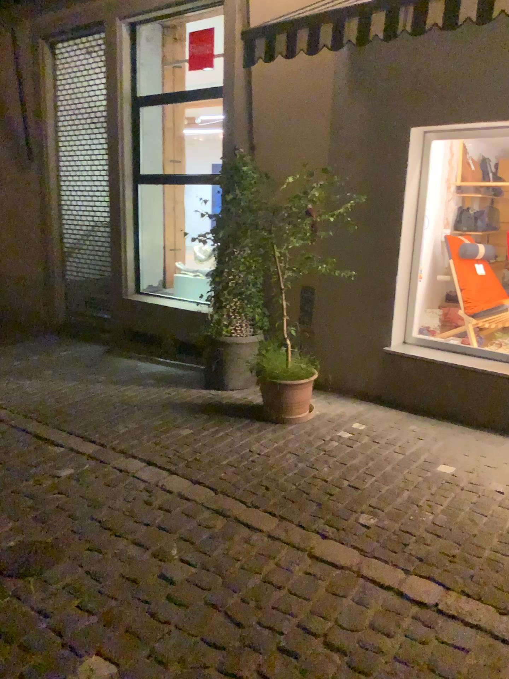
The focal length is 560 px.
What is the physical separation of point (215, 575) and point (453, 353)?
2790 mm

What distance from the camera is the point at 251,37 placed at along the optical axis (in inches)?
146

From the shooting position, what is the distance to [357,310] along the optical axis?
16.0 ft

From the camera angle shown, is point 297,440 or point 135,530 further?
point 297,440

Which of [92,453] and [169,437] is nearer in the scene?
[92,453]

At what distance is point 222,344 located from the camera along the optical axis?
15.7 feet

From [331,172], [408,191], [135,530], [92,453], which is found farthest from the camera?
[331,172]

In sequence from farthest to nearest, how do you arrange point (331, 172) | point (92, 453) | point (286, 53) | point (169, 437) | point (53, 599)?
point (331, 172)
point (169, 437)
point (92, 453)
point (286, 53)
point (53, 599)

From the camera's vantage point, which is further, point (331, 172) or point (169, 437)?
point (331, 172)

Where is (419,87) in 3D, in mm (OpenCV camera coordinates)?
(1251, -1848, 4262)

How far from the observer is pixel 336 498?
3252 mm

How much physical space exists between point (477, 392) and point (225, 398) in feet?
6.59

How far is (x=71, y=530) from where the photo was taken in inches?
115

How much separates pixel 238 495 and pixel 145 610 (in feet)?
3.41

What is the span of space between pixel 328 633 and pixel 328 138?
3859 mm

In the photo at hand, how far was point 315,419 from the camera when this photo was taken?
4.44 meters

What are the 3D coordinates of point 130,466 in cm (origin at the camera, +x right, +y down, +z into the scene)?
(-81, 88, 368)

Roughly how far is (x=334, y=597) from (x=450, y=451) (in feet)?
5.57

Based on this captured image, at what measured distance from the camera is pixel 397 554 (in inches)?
108

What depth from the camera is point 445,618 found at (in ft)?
7.62

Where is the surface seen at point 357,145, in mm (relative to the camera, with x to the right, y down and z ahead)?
(869, -1548, 4688)

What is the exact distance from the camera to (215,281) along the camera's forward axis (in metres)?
4.52

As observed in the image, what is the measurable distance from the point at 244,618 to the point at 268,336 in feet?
8.66
